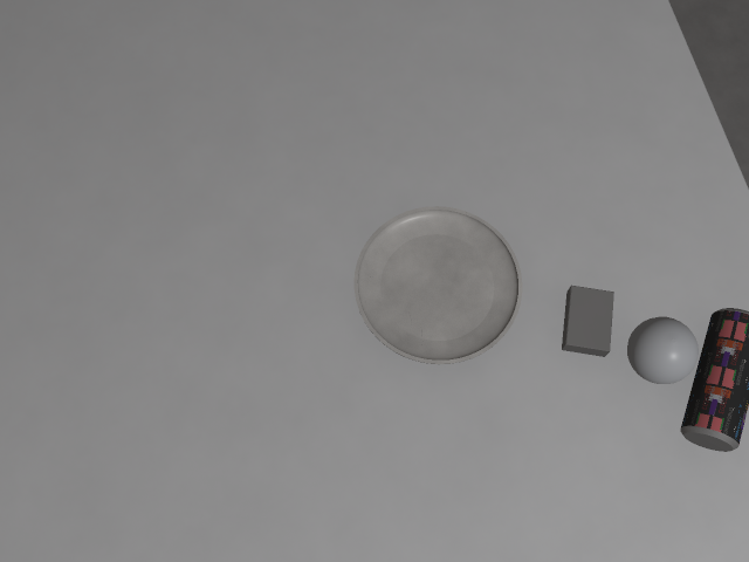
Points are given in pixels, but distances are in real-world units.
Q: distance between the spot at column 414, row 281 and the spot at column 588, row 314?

Roughly 18.2 centimeters.

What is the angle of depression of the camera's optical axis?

Roughly 69°.

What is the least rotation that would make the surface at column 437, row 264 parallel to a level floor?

Roughly 0°.

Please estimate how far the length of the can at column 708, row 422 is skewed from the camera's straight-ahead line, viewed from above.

Roughly 23°.

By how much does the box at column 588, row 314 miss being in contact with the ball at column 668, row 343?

Roughly 1.6 centimeters.

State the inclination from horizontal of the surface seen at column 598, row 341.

Roughly 0°.

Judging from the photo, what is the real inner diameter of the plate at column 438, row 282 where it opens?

Roughly 16.9 centimeters.

